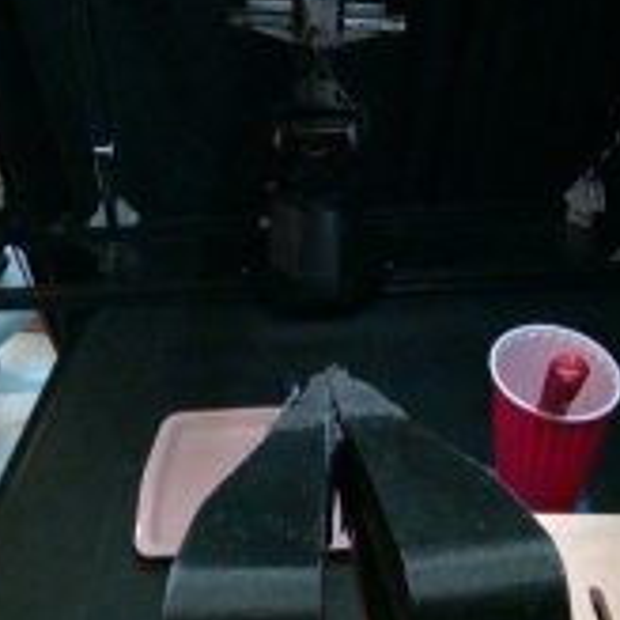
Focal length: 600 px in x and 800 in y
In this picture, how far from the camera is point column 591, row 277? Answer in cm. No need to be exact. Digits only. 82
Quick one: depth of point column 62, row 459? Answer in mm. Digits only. 586
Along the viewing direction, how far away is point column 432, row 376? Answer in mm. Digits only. 674
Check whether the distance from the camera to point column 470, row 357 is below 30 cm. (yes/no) No.
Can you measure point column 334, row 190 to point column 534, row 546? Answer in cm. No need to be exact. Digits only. 67
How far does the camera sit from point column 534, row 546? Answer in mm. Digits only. 75
